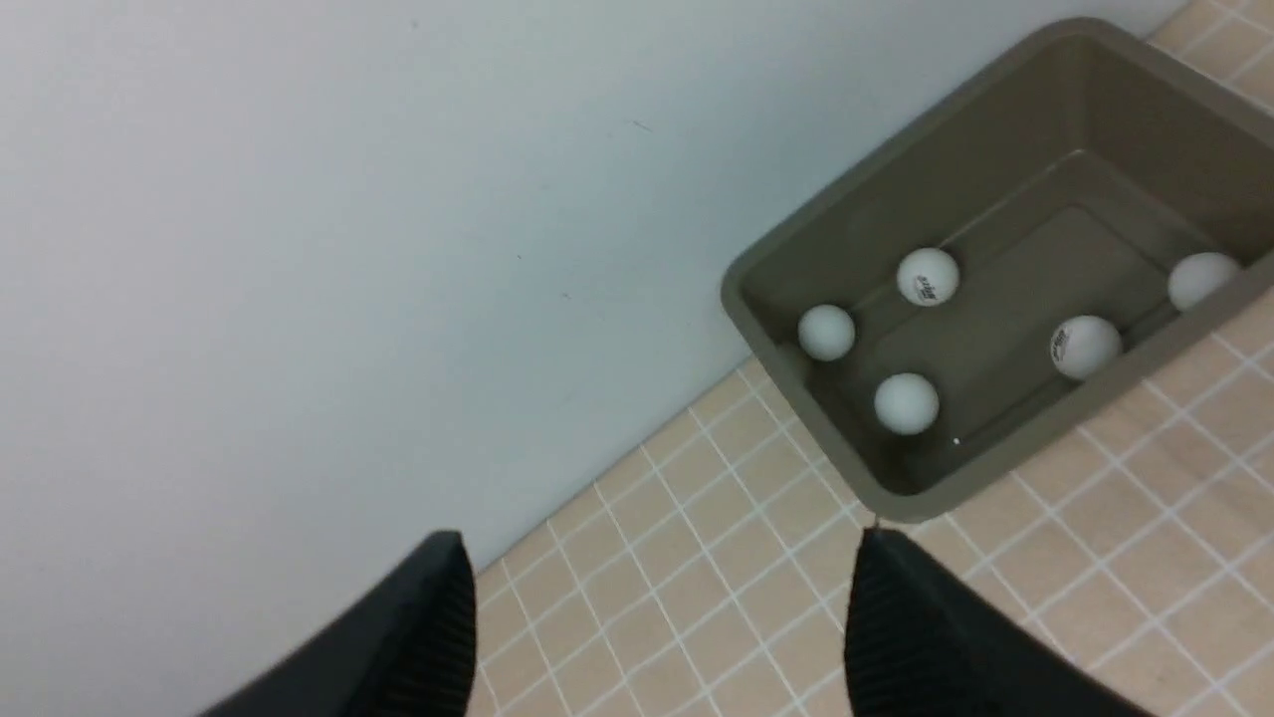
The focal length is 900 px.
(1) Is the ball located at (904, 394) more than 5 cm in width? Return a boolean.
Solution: False
